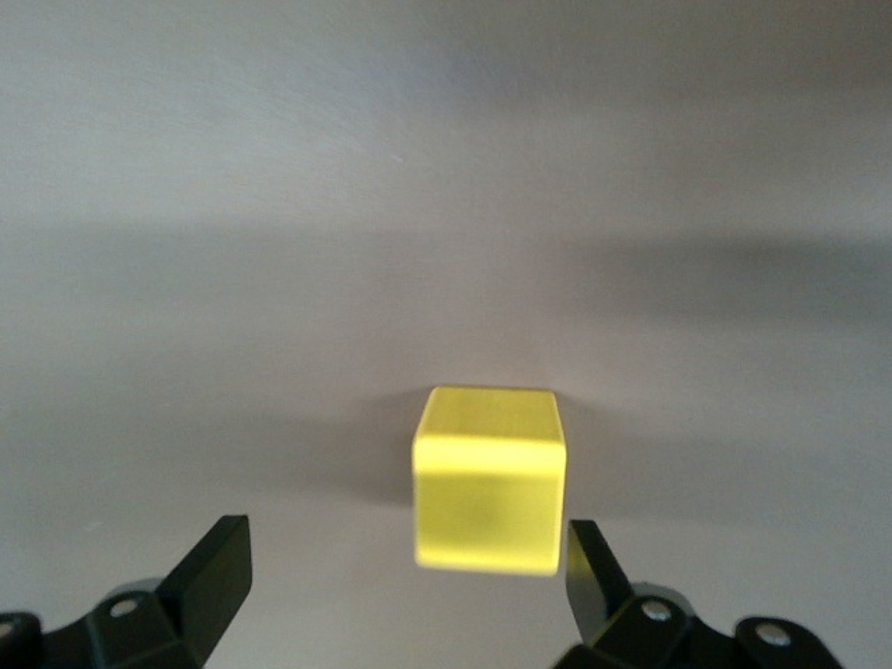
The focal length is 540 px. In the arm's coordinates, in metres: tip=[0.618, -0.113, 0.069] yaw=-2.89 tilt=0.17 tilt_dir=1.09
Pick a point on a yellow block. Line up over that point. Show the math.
Yellow block: at (488, 449)
Where the gripper would land: (424, 495)
Gap right in the image ≈ 0.021 m
Gap up in the image ≈ 0.017 m
Image right, in the arm's axes = (cos(yaw), sin(yaw)) = (cos(-2.89), sin(-2.89)) = (-0.969, -0.249)
Image up, in the arm's axes = (-sin(yaw), cos(yaw)) = (0.249, -0.969)
Move = gap right * image right + gap up * image up = 0.021 * (-0.969, -0.249) + 0.017 * (0.249, -0.969) = (-0.016, -0.022) m
Target = tip + move = (0.618, -0.113) + (-0.016, -0.022) = (0.602, -0.135) m
Distance to move = sqrt((-0.016)^2 + (-0.022)^2) = 0.027 m
Lined up before the move (within 0.02 m)? 0.027 >= 0.02, so no
